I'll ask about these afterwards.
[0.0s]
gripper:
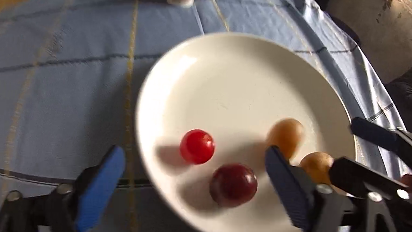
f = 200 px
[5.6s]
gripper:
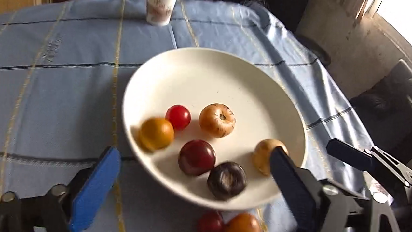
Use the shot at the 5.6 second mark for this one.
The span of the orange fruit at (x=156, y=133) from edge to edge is 4 centimeters.
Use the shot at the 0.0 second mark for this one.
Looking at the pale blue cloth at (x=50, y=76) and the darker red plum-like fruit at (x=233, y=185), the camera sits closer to the darker red plum-like fruit.
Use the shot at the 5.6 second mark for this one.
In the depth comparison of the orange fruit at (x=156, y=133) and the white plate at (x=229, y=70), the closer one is the orange fruit.
